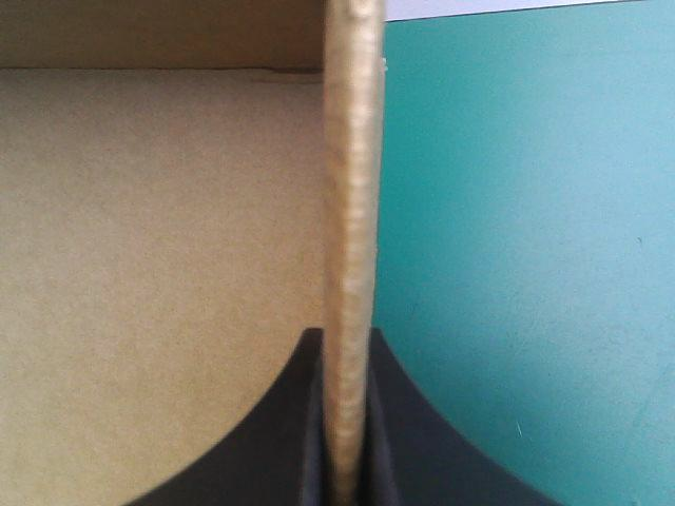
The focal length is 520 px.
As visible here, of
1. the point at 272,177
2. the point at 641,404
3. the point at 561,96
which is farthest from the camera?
the point at 561,96

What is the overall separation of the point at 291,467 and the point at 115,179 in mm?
150

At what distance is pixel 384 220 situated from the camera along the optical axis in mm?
466

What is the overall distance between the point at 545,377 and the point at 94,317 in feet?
0.984

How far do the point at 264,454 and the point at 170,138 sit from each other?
0.139 meters

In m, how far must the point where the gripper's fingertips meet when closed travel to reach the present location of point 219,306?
0.078

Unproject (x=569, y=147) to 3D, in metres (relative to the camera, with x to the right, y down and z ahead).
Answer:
(0.185, -0.065, 0.419)

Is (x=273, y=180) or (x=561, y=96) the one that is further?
(x=561, y=96)

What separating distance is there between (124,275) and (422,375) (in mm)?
273

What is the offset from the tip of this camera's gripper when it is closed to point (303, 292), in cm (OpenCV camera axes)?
(-1.3, -1.0, 6.1)

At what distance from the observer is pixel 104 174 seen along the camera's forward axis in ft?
0.620

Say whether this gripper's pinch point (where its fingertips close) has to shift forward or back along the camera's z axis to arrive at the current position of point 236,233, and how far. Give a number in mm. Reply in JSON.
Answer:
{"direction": "forward", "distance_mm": 62}

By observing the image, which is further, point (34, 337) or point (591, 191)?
point (591, 191)

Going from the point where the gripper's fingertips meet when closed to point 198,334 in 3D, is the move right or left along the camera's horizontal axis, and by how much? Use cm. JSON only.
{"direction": "left", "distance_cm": 5.1}

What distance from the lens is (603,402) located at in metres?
0.346

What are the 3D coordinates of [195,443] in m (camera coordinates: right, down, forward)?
(-0.051, 0.078, 0.190)

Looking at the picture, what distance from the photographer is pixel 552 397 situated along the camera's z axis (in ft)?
1.181

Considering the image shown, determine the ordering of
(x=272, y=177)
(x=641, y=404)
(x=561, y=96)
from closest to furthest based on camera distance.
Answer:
(x=272, y=177) < (x=641, y=404) < (x=561, y=96)

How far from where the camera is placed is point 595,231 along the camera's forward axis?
0.387 m

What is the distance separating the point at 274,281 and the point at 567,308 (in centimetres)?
27.1

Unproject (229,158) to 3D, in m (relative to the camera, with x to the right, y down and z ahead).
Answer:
(-0.037, -0.024, 0.182)

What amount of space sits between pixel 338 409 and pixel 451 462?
22 mm

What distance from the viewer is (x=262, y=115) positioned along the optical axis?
0.589 feet

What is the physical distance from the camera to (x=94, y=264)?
193 millimetres

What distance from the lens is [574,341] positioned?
36.6 cm

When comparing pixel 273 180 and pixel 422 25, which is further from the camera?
pixel 422 25

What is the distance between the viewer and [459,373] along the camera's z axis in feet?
1.284
